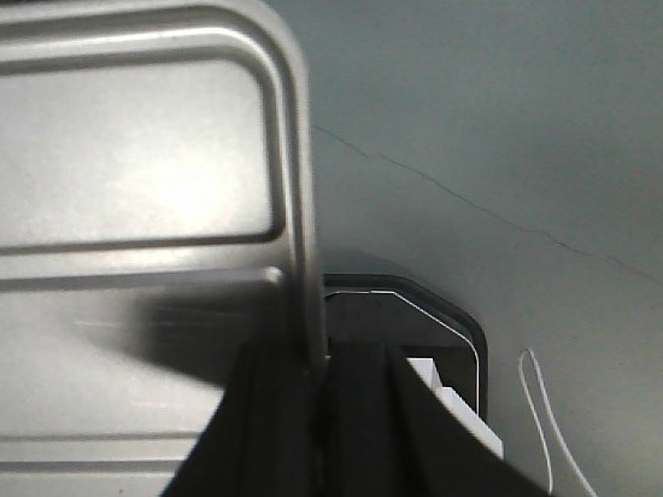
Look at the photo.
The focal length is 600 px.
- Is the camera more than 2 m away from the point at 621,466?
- No.
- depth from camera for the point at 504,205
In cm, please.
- 91.3 cm.
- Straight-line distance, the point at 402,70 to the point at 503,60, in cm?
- 16.4 cm.
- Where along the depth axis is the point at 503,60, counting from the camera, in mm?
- 981 mm.
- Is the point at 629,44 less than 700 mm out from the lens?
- No.
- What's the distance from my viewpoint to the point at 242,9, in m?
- 0.100 m.
